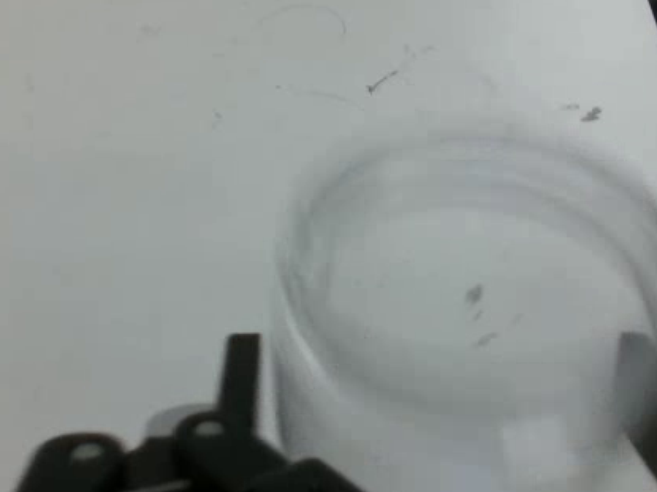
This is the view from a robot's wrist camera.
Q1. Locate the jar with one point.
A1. (478, 312)

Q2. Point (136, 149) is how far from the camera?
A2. 16.8 inches

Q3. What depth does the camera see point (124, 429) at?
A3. 12.9 inches

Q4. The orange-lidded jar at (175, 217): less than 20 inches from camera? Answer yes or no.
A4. Not visible

